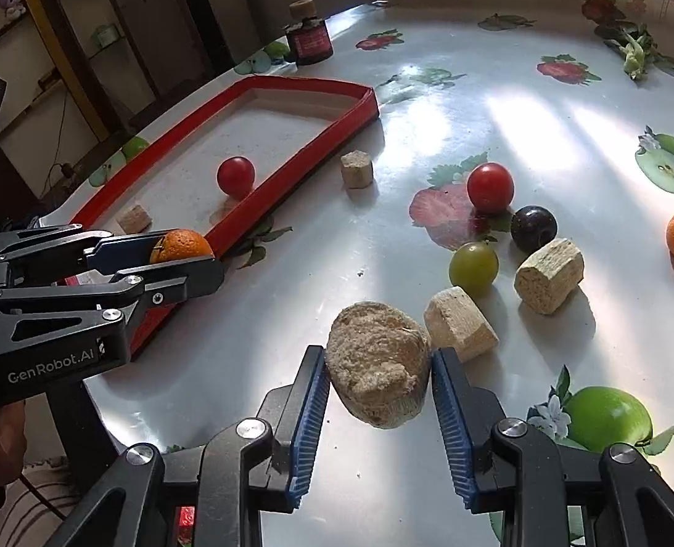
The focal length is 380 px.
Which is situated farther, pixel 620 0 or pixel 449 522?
pixel 620 0

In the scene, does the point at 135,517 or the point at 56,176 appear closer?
the point at 135,517

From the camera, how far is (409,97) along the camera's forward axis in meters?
0.34

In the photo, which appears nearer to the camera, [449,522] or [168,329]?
[449,522]

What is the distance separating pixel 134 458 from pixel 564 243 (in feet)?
0.66

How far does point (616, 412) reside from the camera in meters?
0.13

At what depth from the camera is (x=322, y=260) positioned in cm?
24.1

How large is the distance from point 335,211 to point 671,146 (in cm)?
29.4

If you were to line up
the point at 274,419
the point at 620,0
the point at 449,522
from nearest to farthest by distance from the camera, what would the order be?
the point at 274,419 < the point at 449,522 < the point at 620,0

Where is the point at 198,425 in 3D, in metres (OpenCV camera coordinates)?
(-0.079, 0.085, 0.192)

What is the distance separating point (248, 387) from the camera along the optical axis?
20.0cm

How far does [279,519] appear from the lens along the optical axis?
0.15 m

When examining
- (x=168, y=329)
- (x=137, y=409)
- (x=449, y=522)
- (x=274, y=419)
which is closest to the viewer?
(x=274, y=419)

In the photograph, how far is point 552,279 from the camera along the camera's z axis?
16.1cm

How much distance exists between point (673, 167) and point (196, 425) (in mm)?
382

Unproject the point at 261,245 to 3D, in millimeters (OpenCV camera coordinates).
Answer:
(-53, -19, 264)

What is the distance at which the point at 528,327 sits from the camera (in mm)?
175

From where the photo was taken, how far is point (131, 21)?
57.88 inches

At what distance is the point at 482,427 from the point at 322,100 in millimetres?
362

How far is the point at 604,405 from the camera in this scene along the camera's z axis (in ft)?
0.45

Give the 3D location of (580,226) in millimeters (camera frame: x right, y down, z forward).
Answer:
(151, -29, 200)

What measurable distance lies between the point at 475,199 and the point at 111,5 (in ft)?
7.15

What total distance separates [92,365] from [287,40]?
49.9 centimetres
